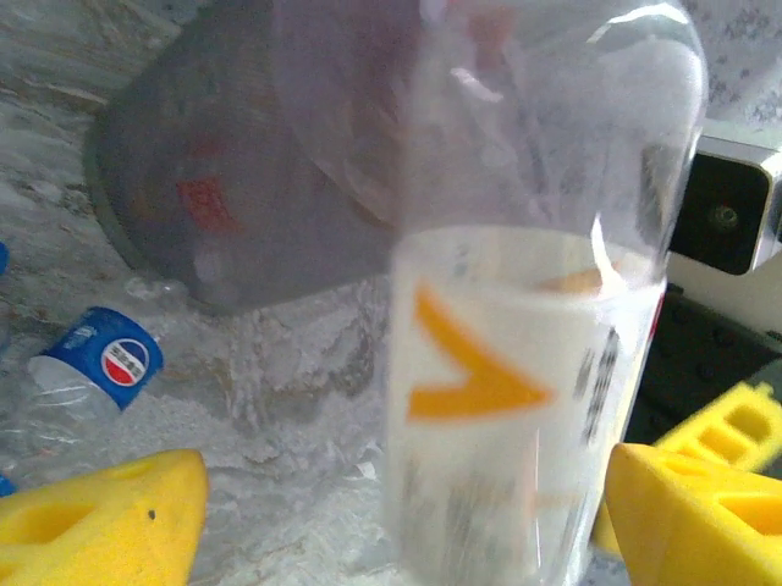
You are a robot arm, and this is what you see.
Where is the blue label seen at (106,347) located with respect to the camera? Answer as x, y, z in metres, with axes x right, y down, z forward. [-0.163, 0.030, 0.266]
